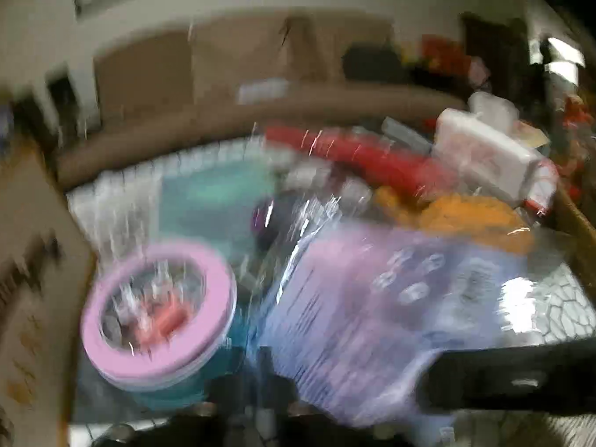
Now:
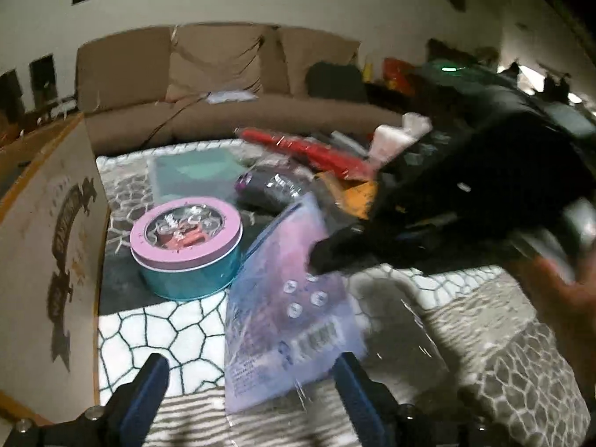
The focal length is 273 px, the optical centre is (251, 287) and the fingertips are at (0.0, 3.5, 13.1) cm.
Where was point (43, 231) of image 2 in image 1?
out of view
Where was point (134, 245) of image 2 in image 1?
[87, 345]
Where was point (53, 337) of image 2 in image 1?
out of view
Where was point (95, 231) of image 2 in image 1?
[60, 309]
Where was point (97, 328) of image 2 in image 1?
[68, 445]
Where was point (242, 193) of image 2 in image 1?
[260, 231]
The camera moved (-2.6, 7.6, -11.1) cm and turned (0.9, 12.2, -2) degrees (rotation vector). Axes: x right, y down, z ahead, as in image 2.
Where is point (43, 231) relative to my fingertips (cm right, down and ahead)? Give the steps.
Same point in image 1: out of view, so can't triangulate
Estimated depth ≈ 13.3 cm
Right of the camera ≈ -13.2 cm
Down from the camera ≈ -3.5 cm
Offset = (right, down, depth) - fingertips = (-13.2, -3.5, 13.3) - (0.0, 3.5, 13.1) = (-13.2, -7.0, 0.2) cm
Would the fingertips close on that exact spot? no
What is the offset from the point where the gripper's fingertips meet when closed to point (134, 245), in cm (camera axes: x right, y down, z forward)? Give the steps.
Same point in image 1: (87, 345)
Lens distortion: too large to triangulate
Estimated depth ≈ 22.9 cm
Right of the camera ≈ -10.7 cm
Down from the camera ≈ -3.8 cm
Offset = (right, down, depth) - fingertips = (-10.7, -3.8, 22.9) - (0.0, 3.5, 13.1) = (-10.7, -7.3, 9.8) cm
Would the fingertips close on that exact spot? no
